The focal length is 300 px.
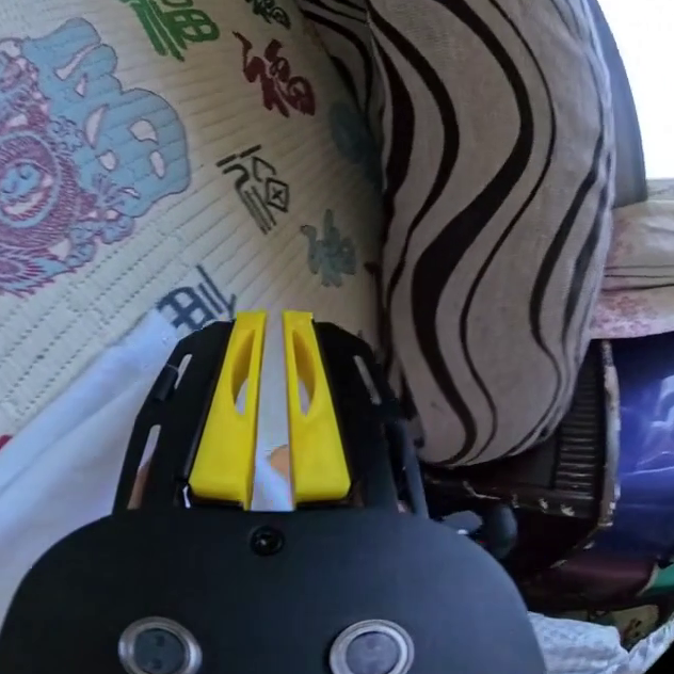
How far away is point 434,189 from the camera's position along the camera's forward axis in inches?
9.79

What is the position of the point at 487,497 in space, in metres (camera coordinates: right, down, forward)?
(0.273, 0.280, 0.461)

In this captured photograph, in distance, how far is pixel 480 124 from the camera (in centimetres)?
19.7

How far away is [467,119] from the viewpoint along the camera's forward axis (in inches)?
7.85

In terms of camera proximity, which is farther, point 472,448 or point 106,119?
point 472,448

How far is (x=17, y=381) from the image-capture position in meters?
0.093

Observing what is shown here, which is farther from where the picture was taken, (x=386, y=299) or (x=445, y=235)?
(x=386, y=299)

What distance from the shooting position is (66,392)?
0.379 feet

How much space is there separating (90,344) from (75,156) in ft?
0.379

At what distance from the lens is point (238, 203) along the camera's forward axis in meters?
0.217

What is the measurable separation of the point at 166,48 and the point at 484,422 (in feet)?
1.699

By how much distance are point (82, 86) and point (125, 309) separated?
15.9 cm

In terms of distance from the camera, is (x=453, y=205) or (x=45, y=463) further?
(x=453, y=205)

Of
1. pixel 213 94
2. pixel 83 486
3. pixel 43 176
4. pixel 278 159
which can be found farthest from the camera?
pixel 278 159

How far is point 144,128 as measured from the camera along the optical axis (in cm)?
14.4

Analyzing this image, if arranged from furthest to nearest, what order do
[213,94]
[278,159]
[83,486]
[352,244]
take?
[352,244] > [278,159] > [213,94] > [83,486]

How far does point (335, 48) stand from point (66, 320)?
1.690 ft

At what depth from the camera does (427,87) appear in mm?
199

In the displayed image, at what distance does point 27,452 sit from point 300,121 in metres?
0.393

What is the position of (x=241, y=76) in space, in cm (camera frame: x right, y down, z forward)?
(-8.3, -25.9, 21.5)

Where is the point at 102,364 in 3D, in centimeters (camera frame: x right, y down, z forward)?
(-12.9, 1.9, 13.3)

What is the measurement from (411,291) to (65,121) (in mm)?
342

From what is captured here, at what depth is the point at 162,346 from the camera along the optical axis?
16.5 cm
